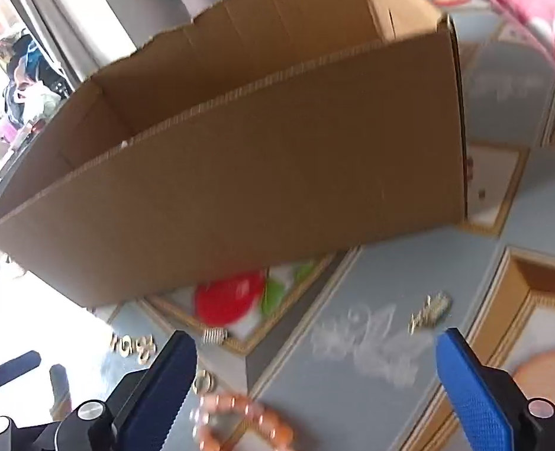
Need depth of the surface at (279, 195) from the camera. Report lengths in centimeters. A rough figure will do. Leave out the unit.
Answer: 16
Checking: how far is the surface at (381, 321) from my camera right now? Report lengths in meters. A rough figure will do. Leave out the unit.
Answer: 0.16
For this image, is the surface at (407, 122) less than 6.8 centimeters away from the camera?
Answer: no
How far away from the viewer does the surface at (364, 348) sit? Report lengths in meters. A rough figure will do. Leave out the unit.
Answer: 0.16
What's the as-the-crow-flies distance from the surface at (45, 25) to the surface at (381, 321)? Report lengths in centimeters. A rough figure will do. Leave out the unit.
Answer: 192
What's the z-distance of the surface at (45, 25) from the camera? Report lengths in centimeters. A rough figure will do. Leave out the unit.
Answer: 129
